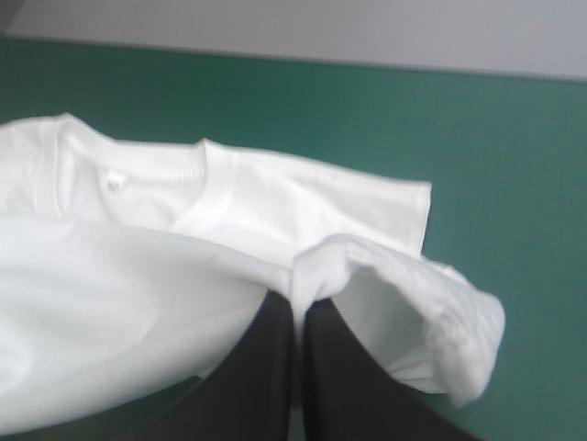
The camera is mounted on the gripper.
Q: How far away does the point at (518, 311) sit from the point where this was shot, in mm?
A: About 275 mm
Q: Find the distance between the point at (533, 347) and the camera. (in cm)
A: About 26.6 cm
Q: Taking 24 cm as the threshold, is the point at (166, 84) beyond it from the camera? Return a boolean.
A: True
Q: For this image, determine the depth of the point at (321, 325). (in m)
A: About 0.095 m
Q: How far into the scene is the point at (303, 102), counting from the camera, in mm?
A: About 370 mm
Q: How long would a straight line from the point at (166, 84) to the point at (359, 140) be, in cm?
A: About 18.2 cm
